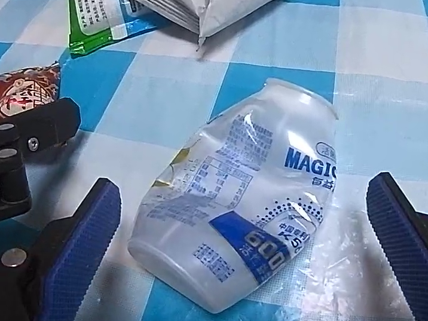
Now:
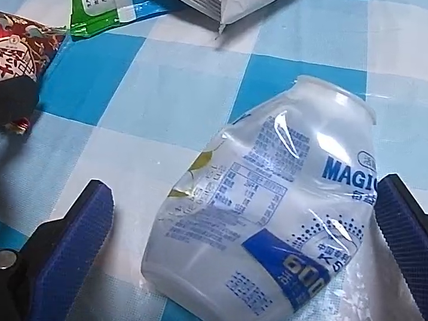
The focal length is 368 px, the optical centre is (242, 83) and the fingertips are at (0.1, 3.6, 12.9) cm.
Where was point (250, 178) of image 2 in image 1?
[221, 168]
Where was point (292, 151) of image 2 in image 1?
[258, 144]
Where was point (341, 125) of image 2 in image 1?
[301, 120]
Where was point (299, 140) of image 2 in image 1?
[263, 135]
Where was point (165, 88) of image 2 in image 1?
[154, 97]
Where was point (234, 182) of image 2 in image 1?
[207, 172]
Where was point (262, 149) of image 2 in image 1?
[232, 144]
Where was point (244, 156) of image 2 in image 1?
[216, 151]
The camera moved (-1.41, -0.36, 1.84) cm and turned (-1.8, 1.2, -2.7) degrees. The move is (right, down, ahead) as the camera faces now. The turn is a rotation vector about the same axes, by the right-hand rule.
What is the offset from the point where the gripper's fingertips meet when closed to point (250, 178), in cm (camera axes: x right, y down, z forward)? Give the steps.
Same point in image 1: (221, 168)
Lens distortion: small
With the camera's turn undone = (221, 168) rotated by (1.8, -1.2, 2.7) degrees = (210, 155)
Shift in x = 210 - 250 = -40 px
Pixels from centre = 210 - 242 = -32 px
Depth = (focal length * move right - pixels from centre * move ahead) / shift = (368 * (-1.41) - (-32) * 1.84) / (-40) = (-518.88 - (-58.88)) / (-40) = -460 / (-40) = 11.5 cm
Right of the camera = (x - centre x) * depth / focal length = (250 - 242) * 11.5 / 368 = 0.2 cm
Down from the camera = (y - centre y) * depth / focal length = (178 - 83) * 11.5 / 368 = 3.0 cm
From the fingertips = (right, down, depth) - fingertips = (0.2, 3.0, 11.5) - (0.1, 3.6, 12.9) = (0.1, -0.6, -1.4) cm
Would closing now pinch that exact spot? yes
